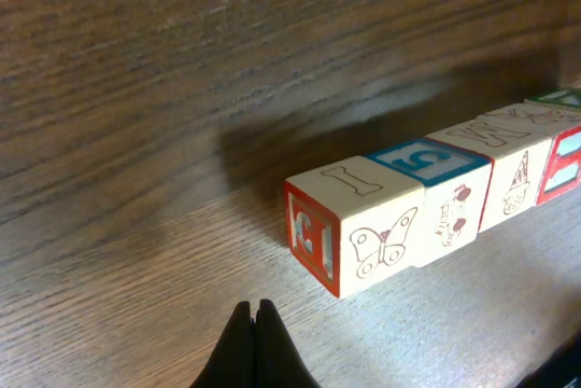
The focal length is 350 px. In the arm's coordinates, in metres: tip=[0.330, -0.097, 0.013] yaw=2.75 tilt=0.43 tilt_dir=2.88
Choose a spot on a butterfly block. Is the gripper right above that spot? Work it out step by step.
Butterfly block: at (354, 203)
Going straight down, the gripper lands at: (223, 267)
Gap right in the image ≈ 0.029 m
Gap up in the image ≈ 0.029 m
Image right, in the arm's axes = (cos(yaw), sin(yaw)) = (cos(2.75), sin(2.75)) = (-0.924, 0.382)
Image up, in the arm's axes = (-sin(yaw), cos(yaw)) = (-0.382, -0.924)
Move = gap right × image right + gap up × image up = 0.029 × (-0.924, 0.382) + 0.029 × (-0.382, -0.924) = (-0.038, -0.016) m
Goal = tip + move = (0.330, -0.097) + (-0.038, -0.016) = (0.292, -0.113) m
Length of the move = √((-0.038)² + (-0.016)²) = 0.041 m
Lined up (within 0.02 m)? 0.041 ≥ 0.02, so no
